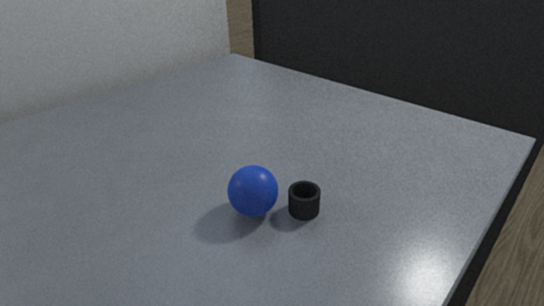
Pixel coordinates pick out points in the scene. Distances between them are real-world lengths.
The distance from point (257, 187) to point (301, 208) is 55 millimetres.
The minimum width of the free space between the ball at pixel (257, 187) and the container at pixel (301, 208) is 11 millimetres.
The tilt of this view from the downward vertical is 57°.
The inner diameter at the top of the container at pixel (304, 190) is 27 millimetres.
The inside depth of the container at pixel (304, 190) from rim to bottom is 24 millimetres.
